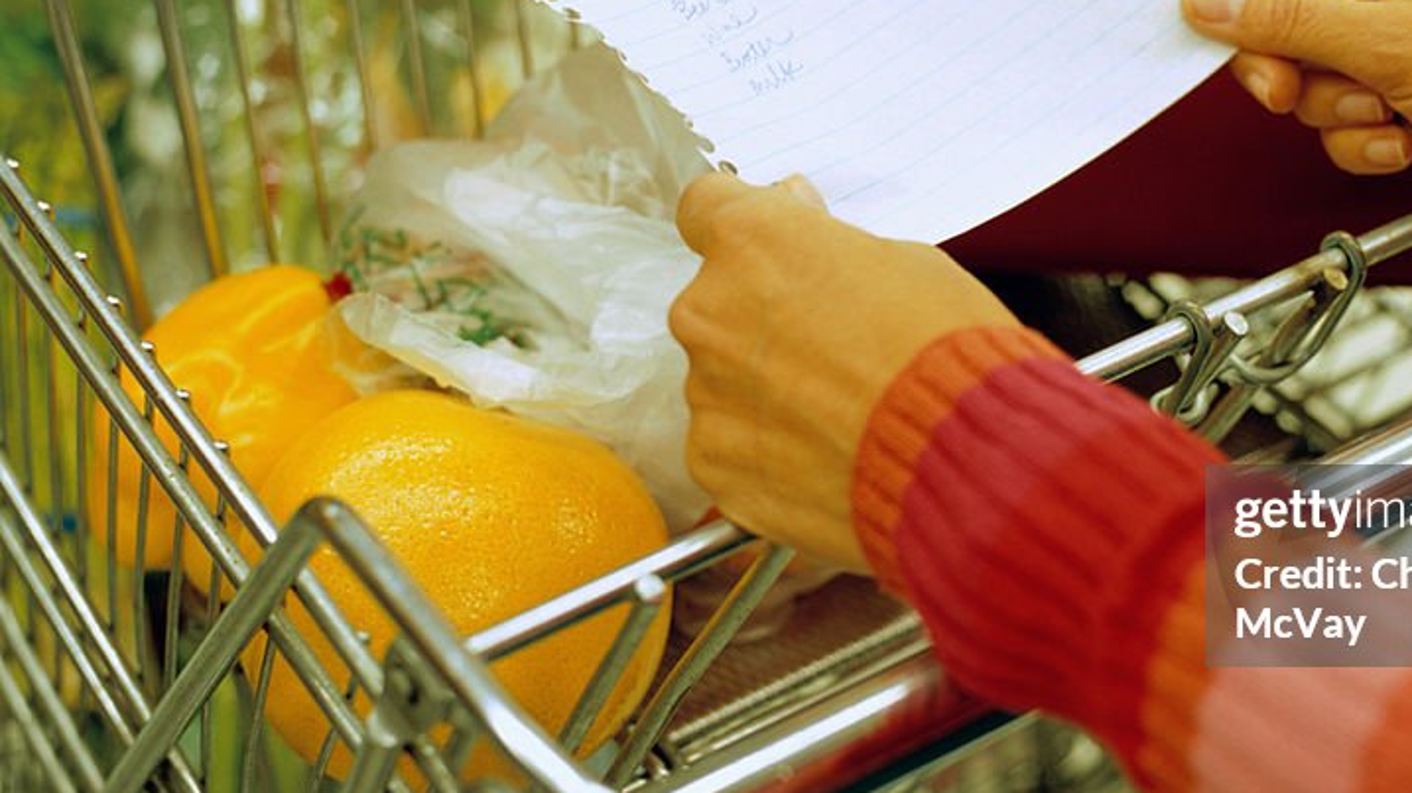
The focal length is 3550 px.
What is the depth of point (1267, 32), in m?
0.986
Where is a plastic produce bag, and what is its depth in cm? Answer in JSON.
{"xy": [540, 264], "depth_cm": 101.0}
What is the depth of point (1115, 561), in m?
0.781
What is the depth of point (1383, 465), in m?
0.872
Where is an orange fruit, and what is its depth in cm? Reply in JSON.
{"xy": [473, 546], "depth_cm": 91.2}
